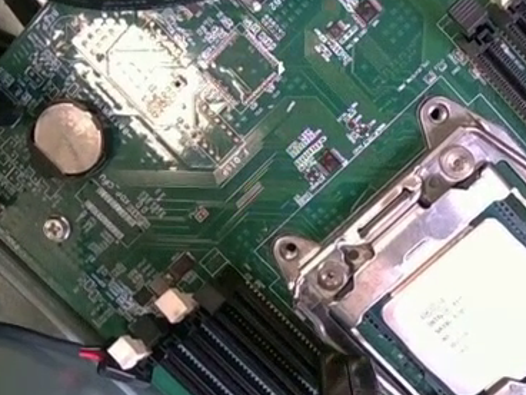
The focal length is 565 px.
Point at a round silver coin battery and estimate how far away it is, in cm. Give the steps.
Position in the image: (70, 136)
Edges: (43, 111), (96, 164)
Size in pixels = √((96 - 43)² + (164 - 111)²) = 75 px
Actual size ≈ 2.1 cm
Distance from the camera = focal length · actual size / size in pixels = 565 · 2.1 / 75 = 15.8 cm
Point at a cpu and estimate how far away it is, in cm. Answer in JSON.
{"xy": [487, 307], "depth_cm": 15.4}
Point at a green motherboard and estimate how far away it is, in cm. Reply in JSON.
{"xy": [316, 60], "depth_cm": 15.2}
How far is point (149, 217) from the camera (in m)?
0.17
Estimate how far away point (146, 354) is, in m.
0.16
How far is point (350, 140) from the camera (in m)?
0.15
